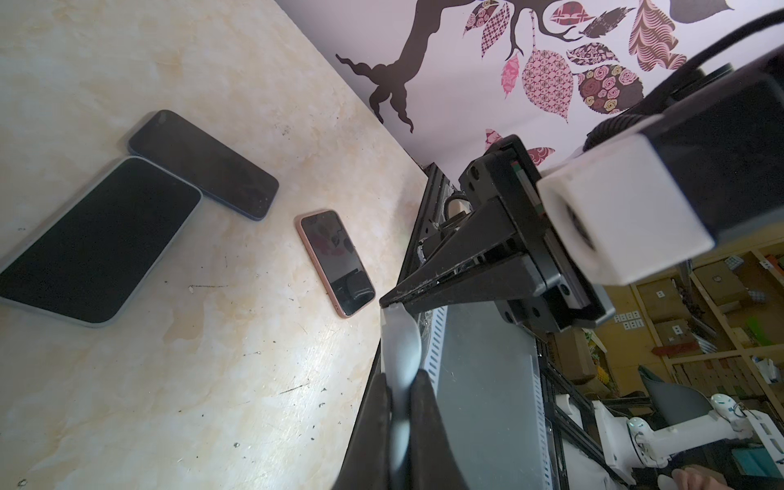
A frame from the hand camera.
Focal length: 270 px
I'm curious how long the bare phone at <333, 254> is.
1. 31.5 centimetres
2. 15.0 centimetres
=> 2.
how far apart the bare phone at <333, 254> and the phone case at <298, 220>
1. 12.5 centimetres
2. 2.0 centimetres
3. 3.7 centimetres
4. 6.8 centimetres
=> 4.
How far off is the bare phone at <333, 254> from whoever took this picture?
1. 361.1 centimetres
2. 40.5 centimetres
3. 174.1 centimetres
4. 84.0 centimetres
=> 2.
